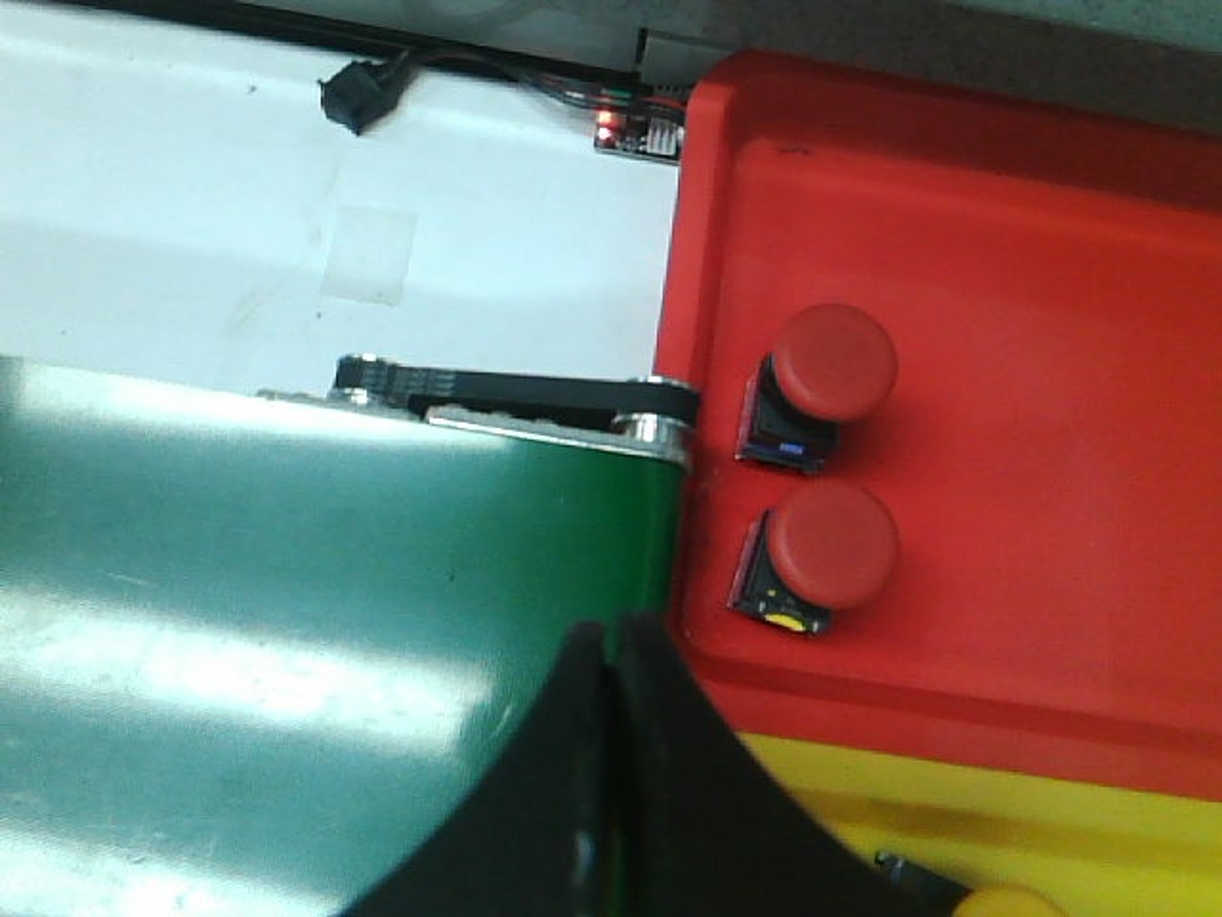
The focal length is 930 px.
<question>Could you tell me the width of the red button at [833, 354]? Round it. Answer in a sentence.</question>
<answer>Edge to edge, the red button at [833, 354] spans 4 cm.</answer>
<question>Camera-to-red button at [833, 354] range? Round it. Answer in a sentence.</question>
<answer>In camera coordinates, the red button at [833, 354] has a depth of 29 cm.</answer>
